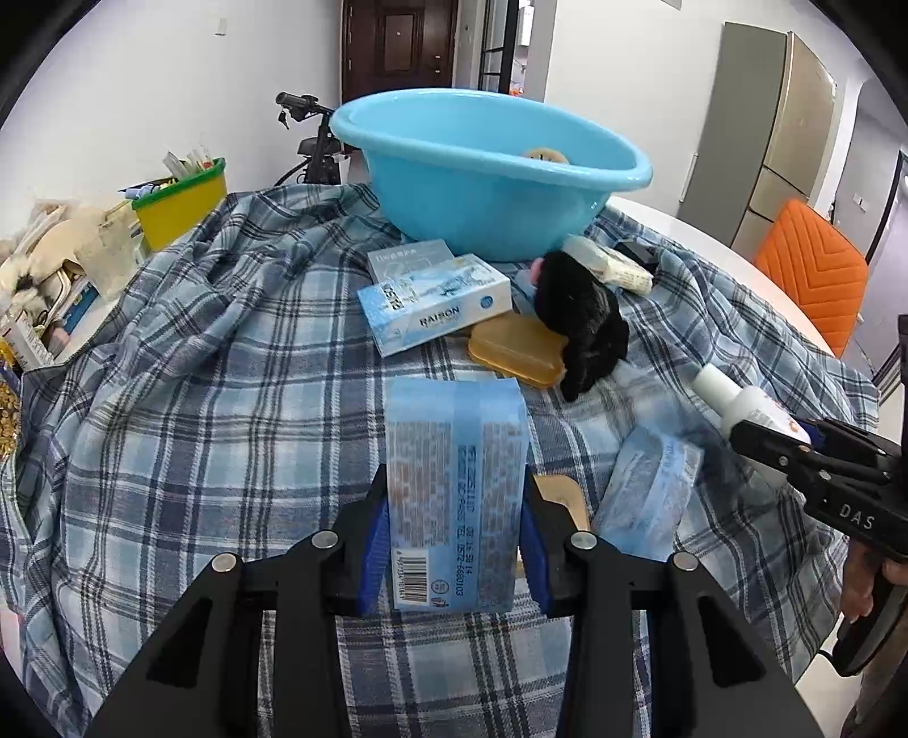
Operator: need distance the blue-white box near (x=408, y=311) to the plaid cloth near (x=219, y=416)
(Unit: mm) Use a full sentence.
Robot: The distance separating the blue-white box near (x=408, y=311) and the plaid cloth near (x=219, y=416) is roughly 128 mm.
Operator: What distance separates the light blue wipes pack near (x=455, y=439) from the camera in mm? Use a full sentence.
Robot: The image puts the light blue wipes pack near (x=455, y=439) at a depth of 95 mm.
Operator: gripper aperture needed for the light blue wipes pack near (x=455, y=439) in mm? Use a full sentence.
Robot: The light blue wipes pack near (x=455, y=439) has a width of 38 mm.
